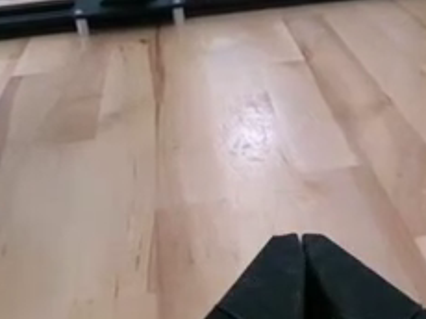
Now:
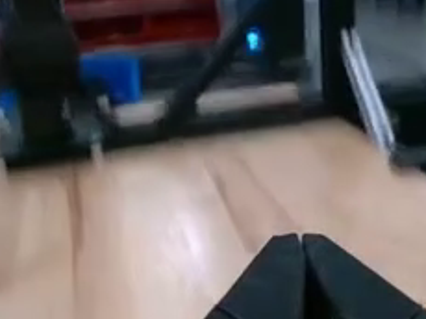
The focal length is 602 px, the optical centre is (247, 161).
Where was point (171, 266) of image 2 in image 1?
[254, 126]
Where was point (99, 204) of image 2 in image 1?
[181, 66]
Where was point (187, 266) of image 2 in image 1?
[271, 127]
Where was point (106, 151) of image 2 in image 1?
[188, 15]
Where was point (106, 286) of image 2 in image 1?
[189, 142]
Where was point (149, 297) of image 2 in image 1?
[231, 154]
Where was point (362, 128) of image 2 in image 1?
out of view
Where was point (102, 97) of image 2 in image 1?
out of view
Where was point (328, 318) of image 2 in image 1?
on the gripper
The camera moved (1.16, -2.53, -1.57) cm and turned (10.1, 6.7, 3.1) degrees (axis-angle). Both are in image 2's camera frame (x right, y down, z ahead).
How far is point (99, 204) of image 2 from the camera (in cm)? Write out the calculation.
Same point in image 1: (181, 66)
Lens distortion: small
With the camera's turn undone = (181, 66) rotated by (-10.1, -6.7, -3.1) degrees = (107, 178)
Shift in y = 178 - 204 = -26 px
Pixels from centre = 178 - 161 = 17 px
Depth = (focal length · move down - pixels from centre · move ahead) / shift = (602 · (-2.53) - 17 · (-1.57)) / (-26) = (-1523.06 - (-26.69)) / (-26) = -1496.37 / (-26) = 57.6 cm
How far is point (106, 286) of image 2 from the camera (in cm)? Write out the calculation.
Same point in image 1: (189, 142)
Lens distortion: small
With the camera's turn undone = (189, 142) rotated by (-10.1, -6.7, -3.1) degrees = (118, 255)
Shift in y = 255 - 286 = -31 px
Pixels from centre = 255 - 161 = 94 px
Depth = (focal length · move down - pixels from centre · move ahead) / shift = (602 · (-2.53) - 94 · (-1.57)) / (-31) = (-1523.06 - (-147.58)) / (-31) = -1375.48 / (-31) = 44.4 cm
